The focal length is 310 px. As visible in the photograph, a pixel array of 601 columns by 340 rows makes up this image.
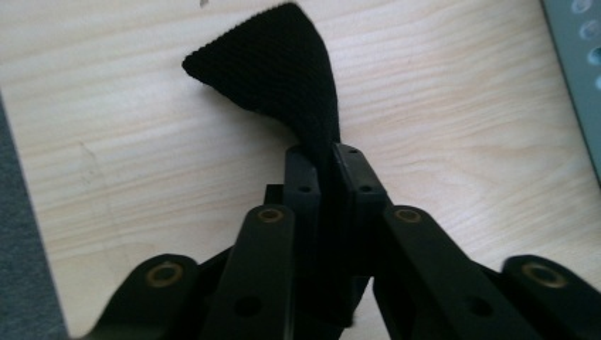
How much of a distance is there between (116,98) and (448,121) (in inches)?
7.24

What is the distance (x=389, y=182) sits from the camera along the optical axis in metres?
0.175

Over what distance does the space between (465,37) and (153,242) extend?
21.2 centimetres

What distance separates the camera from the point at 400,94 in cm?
17.7

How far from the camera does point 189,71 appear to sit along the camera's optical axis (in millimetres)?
155

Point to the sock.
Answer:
(279,68)

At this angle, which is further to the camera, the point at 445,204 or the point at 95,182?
the point at 445,204

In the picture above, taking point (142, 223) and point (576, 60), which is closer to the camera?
point (142, 223)

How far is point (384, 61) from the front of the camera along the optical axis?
0.177 metres

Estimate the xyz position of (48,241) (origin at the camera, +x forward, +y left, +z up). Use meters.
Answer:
(0.152, 0.125, -0.035)

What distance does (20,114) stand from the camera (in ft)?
0.502

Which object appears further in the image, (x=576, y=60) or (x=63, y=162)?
(x=576, y=60)

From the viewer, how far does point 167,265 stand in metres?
0.063

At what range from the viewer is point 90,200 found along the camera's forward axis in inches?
6.10

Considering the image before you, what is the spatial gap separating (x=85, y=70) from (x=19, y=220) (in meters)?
0.810

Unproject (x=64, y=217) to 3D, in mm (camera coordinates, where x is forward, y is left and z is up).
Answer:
(153, 118, -24)

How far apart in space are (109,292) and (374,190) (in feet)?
0.483

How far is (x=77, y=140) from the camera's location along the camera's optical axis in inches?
6.12
